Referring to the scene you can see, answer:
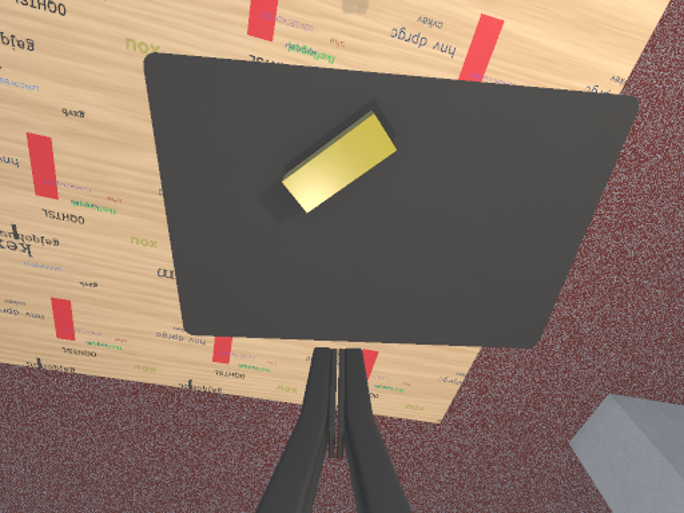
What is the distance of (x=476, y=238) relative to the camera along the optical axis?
1.433 ft

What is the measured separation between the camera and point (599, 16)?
335 millimetres

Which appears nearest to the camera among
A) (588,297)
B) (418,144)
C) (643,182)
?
(418,144)

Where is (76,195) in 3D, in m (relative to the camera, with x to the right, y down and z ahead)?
(-0.290, -0.067, 0.396)

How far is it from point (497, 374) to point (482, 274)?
1131mm

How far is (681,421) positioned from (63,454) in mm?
2545

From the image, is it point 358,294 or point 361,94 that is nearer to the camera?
point 361,94

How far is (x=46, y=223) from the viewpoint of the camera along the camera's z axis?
1.344 feet

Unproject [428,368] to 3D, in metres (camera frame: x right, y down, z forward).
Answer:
(0.127, 0.165, 0.534)

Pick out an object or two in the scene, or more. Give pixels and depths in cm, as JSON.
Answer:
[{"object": "block", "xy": [339, 162], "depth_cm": 36.1}]

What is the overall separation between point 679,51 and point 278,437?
181.6cm

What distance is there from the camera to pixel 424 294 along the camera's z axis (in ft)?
1.55

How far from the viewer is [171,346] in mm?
498

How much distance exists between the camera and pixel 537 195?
41.4 cm

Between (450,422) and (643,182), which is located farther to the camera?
(450,422)

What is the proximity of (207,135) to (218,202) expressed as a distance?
0.07m

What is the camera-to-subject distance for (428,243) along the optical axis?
0.44 meters

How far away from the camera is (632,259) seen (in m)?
1.19
